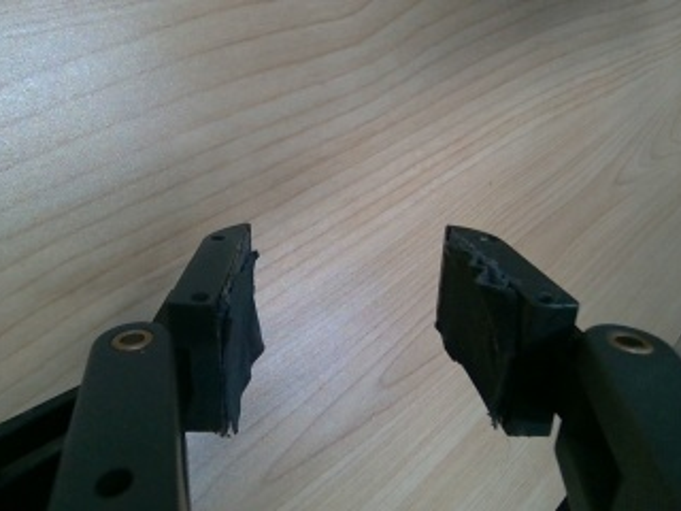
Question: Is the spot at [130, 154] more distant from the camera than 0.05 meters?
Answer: yes

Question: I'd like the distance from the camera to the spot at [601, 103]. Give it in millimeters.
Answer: 247

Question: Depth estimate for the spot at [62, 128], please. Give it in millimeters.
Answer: 101

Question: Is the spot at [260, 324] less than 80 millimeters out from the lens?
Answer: no

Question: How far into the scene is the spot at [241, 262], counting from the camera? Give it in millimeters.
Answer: 87

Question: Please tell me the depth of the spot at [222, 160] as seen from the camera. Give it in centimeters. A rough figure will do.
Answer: 12

